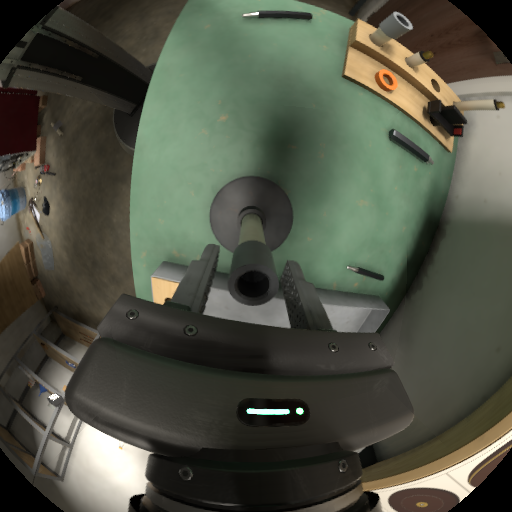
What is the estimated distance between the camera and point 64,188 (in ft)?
2.935

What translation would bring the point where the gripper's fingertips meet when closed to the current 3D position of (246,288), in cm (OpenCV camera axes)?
(-0.3, 1.7, -2.0)

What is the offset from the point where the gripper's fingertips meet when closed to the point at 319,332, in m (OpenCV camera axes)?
(0.028, 0.024, -0.085)

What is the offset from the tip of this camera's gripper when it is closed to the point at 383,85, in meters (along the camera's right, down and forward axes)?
(0.197, -0.264, 0.010)

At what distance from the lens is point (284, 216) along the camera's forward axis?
266mm

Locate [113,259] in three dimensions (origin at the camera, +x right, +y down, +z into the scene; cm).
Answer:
(-106.8, 2.6, 117.1)

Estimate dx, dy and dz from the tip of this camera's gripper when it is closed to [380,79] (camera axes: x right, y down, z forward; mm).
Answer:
(190, -270, 4)

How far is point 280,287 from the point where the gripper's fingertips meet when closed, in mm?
170

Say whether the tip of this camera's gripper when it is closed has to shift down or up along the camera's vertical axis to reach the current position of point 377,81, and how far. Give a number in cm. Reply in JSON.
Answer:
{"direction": "up", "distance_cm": 27.4}

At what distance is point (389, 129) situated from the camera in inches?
8.39

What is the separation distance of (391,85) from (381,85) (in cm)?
1.9

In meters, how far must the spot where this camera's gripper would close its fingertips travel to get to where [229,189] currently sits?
0.138

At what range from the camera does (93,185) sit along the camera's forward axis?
3.037 ft

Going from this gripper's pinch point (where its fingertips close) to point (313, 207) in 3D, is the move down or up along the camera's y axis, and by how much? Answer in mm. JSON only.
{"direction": "up", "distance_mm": 78}

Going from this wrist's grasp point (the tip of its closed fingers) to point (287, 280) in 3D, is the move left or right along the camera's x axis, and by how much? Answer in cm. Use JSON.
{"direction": "right", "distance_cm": 2.7}

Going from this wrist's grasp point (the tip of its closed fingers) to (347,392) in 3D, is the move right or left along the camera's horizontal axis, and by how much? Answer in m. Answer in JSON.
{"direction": "right", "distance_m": 0.031}

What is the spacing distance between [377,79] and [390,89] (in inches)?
0.99

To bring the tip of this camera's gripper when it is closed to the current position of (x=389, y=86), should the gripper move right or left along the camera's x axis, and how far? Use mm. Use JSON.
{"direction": "right", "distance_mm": 208}

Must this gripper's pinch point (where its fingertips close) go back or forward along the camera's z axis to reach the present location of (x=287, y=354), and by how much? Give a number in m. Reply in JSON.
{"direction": "back", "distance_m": 0.097}
